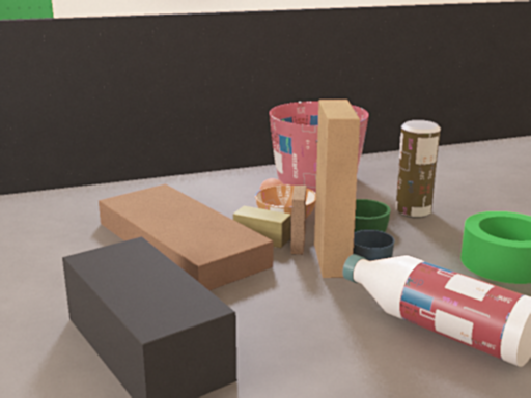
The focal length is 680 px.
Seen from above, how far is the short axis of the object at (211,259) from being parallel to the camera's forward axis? 52°
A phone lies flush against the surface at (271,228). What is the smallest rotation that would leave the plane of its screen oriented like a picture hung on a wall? 0°
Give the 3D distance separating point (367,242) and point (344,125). 193 millimeters
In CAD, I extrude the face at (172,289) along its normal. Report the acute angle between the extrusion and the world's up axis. 0°
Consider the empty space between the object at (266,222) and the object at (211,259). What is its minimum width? 11 millimeters
